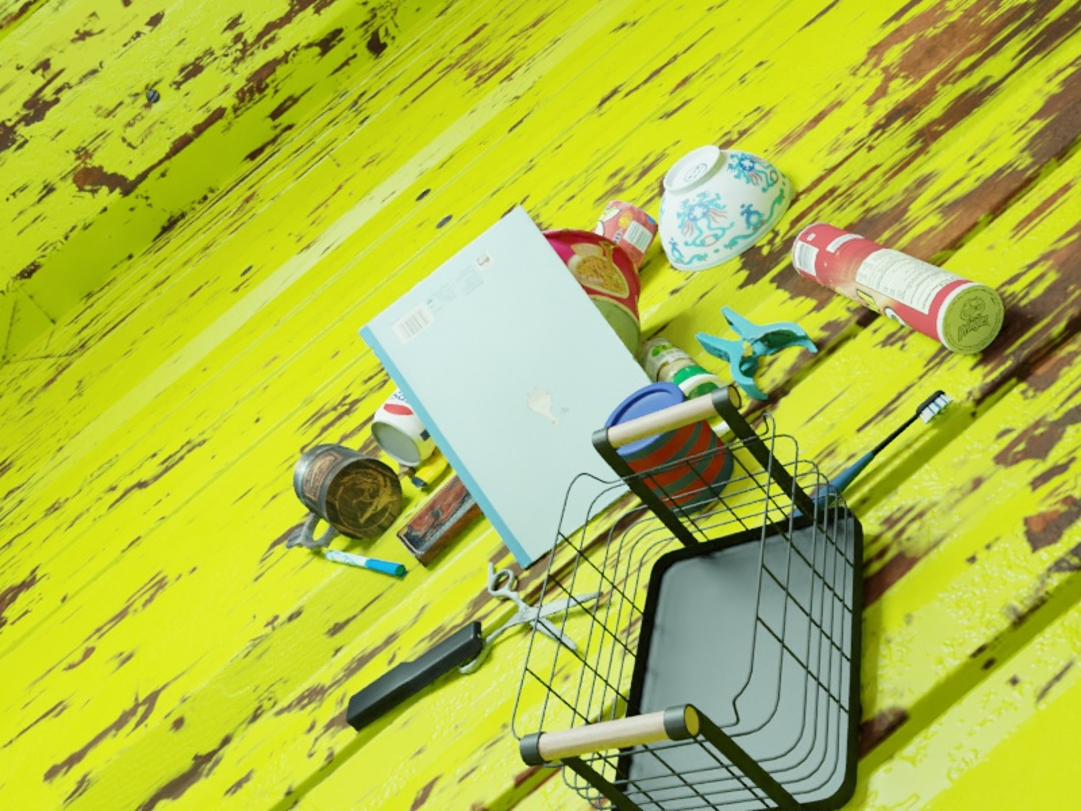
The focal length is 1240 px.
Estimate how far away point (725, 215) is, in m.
1.20
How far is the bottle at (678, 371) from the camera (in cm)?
106.0
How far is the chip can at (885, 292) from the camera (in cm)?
96.8
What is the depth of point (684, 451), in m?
0.93
